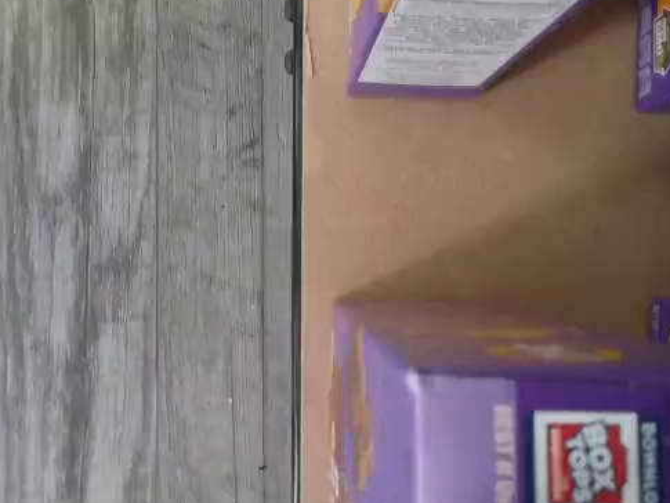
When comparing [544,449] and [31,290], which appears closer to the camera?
[544,449]

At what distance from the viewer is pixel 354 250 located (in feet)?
1.000

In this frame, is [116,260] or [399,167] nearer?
[399,167]

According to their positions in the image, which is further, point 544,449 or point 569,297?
point 569,297

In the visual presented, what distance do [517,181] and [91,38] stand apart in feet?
0.642

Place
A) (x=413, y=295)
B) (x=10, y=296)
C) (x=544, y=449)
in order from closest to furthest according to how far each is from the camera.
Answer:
1. (x=544, y=449)
2. (x=413, y=295)
3. (x=10, y=296)

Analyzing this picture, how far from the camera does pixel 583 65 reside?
1.012 feet

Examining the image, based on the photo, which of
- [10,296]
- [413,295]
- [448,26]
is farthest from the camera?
[10,296]

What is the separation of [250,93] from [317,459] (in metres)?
0.164

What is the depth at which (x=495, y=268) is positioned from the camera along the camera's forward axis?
0.307 metres

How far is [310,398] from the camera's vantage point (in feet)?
0.999

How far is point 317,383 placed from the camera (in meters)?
0.303

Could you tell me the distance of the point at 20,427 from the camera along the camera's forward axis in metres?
0.361

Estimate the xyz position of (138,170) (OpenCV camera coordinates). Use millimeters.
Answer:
(-87, -36, 367)

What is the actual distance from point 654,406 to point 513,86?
0.217m

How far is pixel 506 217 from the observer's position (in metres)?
0.308

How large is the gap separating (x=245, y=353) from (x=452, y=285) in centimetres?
10.9

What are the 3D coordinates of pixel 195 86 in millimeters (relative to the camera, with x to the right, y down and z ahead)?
(-62, -73, 369)

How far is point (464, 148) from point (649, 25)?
0.248 feet

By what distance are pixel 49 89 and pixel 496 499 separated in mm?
312

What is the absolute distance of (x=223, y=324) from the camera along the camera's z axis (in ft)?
1.210

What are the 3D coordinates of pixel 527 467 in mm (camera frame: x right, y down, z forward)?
(24, 28, 107)

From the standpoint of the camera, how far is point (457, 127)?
0.307 m
